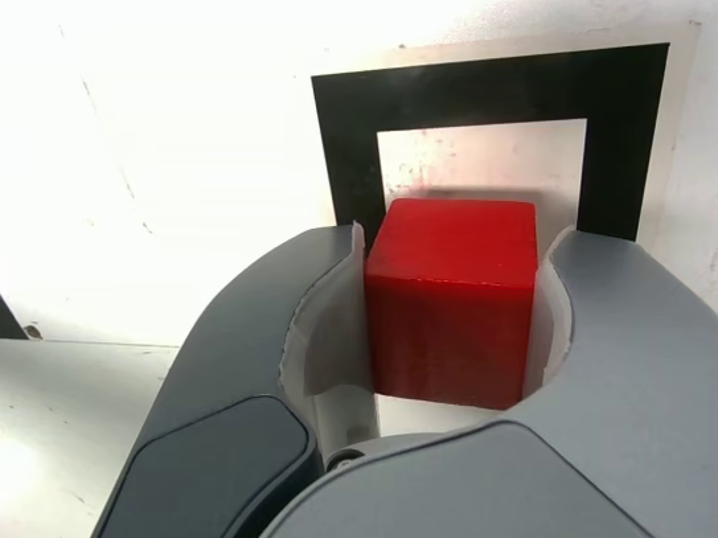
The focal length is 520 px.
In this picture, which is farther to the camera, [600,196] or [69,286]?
[69,286]

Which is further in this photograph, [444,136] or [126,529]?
[444,136]

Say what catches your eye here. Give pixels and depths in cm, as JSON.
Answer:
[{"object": "red cube", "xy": [451, 299], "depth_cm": 11.9}]

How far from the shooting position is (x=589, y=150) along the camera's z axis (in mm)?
151

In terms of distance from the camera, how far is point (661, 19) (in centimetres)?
13.0

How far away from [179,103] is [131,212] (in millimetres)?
51

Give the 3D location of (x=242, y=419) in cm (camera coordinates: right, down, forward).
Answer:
(-1.7, 2.2, 7.4)

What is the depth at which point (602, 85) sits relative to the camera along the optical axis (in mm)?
141

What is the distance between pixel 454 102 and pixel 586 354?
99 mm

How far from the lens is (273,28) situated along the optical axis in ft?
0.50

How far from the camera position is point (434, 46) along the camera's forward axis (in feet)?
0.48

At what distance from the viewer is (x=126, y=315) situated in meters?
0.23

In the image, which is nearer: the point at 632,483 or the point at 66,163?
the point at 632,483

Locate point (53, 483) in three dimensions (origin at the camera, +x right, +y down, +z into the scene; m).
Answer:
(-0.198, 0.139, 0.331)

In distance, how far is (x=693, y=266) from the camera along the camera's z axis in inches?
6.43

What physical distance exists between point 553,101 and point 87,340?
0.23m

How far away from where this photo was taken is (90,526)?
0.35m

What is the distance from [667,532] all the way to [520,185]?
0.403ft
